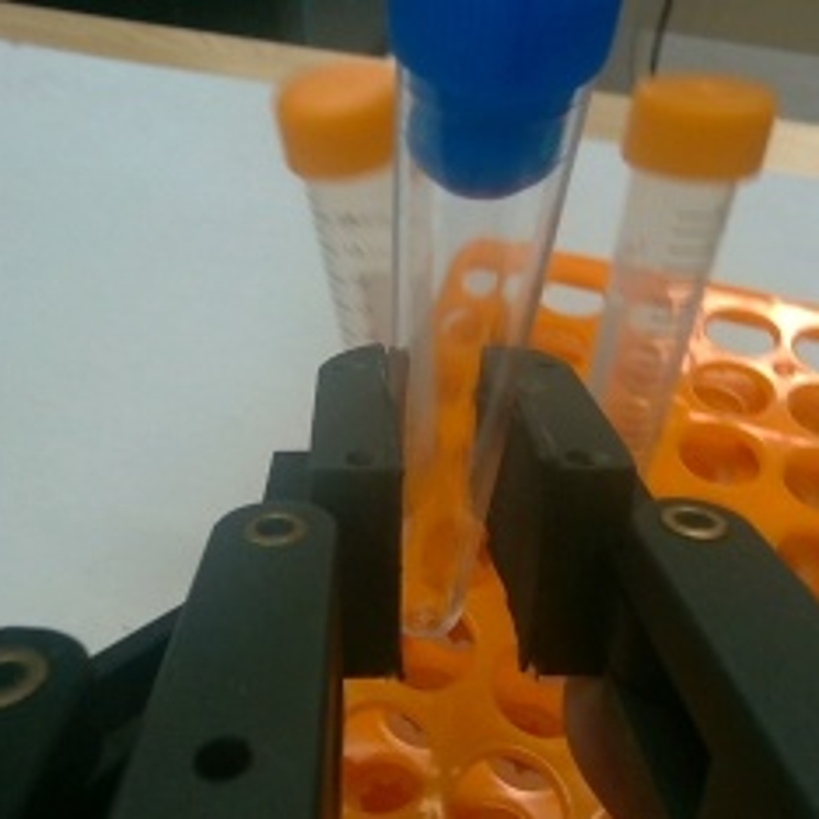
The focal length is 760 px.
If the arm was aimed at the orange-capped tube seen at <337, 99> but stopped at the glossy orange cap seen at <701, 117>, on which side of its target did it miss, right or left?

right

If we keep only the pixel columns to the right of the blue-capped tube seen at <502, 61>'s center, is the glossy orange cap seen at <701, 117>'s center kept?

yes

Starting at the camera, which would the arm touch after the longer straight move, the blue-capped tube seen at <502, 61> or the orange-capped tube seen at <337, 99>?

the orange-capped tube

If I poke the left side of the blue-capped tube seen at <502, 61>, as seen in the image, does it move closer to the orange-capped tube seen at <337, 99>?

no

